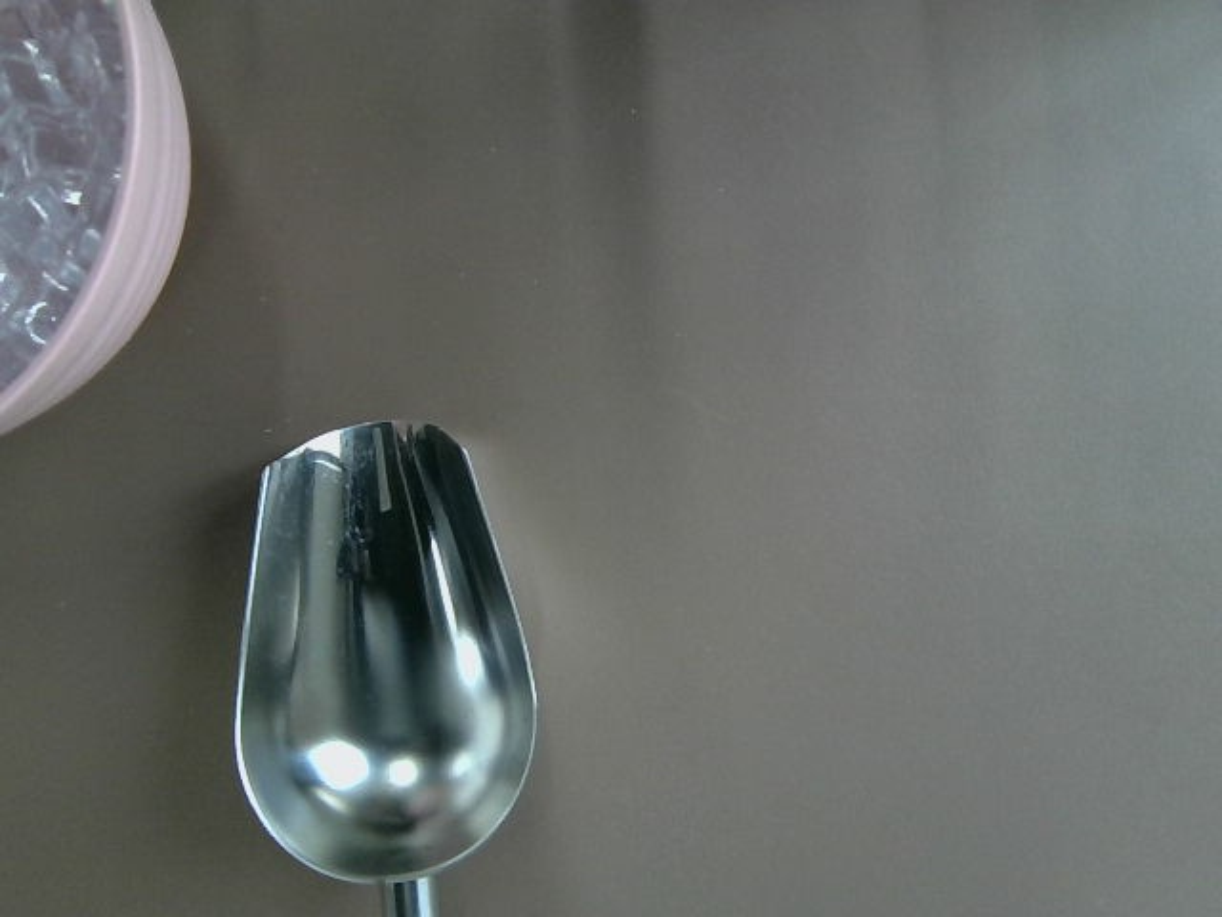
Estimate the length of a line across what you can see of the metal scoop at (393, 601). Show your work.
Real size ≈ 14.7 cm
Edges: (375, 880), (405, 425)
Size in the image = sqrt((405 - 375)^2 + (880 - 425)^2) = 456 px
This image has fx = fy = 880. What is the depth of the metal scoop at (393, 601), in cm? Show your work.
Depth = focal length * real size / size in the image = 880 * 14.7 / 456 = 28.4 cm
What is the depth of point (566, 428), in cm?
31.6
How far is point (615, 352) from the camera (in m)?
0.315
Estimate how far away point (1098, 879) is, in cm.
32.3
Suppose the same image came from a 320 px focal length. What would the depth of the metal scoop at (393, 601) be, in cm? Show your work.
Depth = focal length * real size / size in the image = 320 * 14.7 / 456 = 10.3 cm
